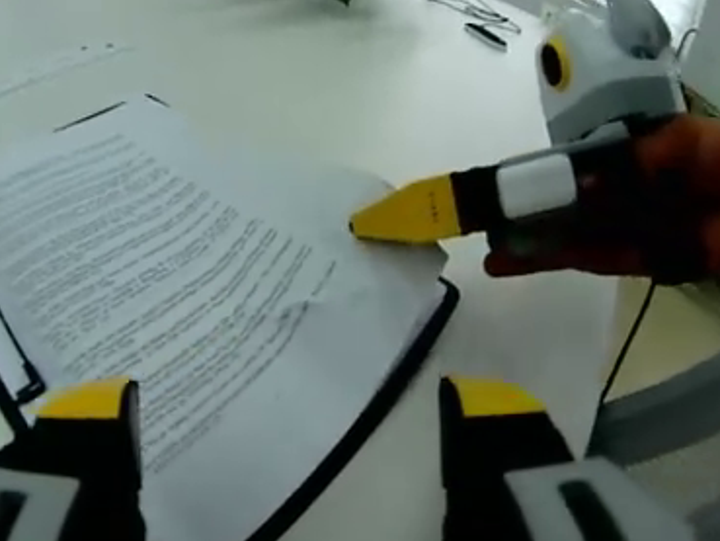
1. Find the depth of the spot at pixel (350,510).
About 162 mm.
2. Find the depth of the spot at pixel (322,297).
About 216 mm.
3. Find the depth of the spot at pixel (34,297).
About 165 mm.
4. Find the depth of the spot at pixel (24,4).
About 448 mm.
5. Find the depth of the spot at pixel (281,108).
About 359 mm.
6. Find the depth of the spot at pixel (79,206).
About 210 mm.
